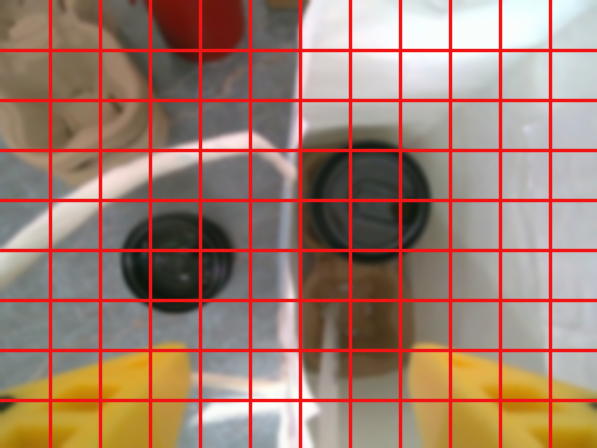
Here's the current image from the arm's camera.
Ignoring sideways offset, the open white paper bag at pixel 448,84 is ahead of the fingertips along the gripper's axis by 0.160 metres.
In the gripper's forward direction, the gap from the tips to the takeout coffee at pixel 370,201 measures 0.168 metres.
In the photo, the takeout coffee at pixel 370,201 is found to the right of the gripper.
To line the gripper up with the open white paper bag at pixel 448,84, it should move 0.087 metres to the right and 0.053 metres up.
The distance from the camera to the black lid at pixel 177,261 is 0.331 metres.
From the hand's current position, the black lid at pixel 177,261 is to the left.
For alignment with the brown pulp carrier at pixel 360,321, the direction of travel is right.
